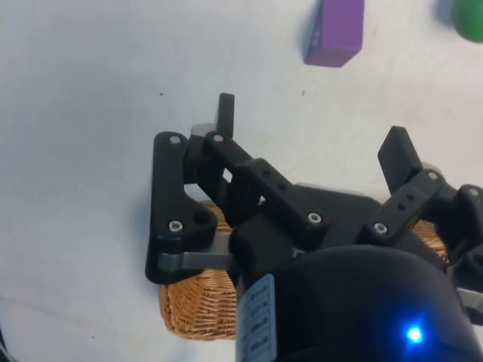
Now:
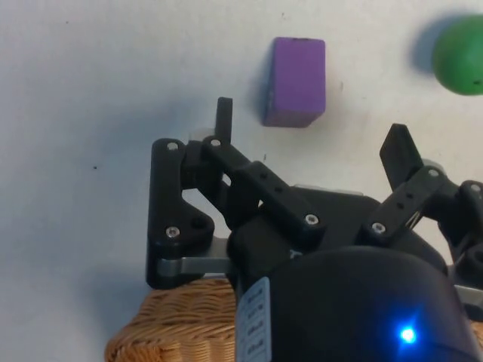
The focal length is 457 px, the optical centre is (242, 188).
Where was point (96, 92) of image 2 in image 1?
[170, 24]
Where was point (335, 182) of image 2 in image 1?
[360, 119]
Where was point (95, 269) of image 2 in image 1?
[147, 186]
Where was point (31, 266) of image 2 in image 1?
[93, 180]
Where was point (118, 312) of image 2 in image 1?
hidden
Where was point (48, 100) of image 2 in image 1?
[130, 29]
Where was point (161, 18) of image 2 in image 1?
out of view
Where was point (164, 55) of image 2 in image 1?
out of view
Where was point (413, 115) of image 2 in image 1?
[432, 61]
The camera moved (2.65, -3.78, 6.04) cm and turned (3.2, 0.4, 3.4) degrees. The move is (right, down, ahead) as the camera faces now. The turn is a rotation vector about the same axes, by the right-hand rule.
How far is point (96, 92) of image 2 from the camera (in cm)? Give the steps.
Match in image 1: (170, 24)
Lens distortion: small
Corrected for the turn = (170, 24) rotated by (-3.2, -0.4, -3.4) degrees = (159, 57)
Disparity in x = 159 - 96 = 63 px
Pixels from centre = 159 - 242 = -83 px
Depth = (focal length * move right - pixels from centre * move ahead) / disparity = (457 * 2.65 - (-83) * 6.04) / 63 = (1211.05 - (-501.32)) / 63 = 1712.37 / 63 = 27.2 cm
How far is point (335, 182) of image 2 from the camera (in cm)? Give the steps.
Match in image 1: (360, 119)
Lens distortion: small
Corrected for the turn = (360, 119) rotated by (-3.2, -0.4, -3.4) degrees = (352, 138)
Disparity in y = 138 - 182 = -44 px
Pixels from centre = 138 - 188 = -50 px
Depth = (focal length * move down - pixels from centre * move ahead) / disparity = (457 * (-3.78) - (-50) * 6.04) / (-44) = (-1727.46 - (-302)) / (-44) = -1425.46 / (-44) = 32.4 cm
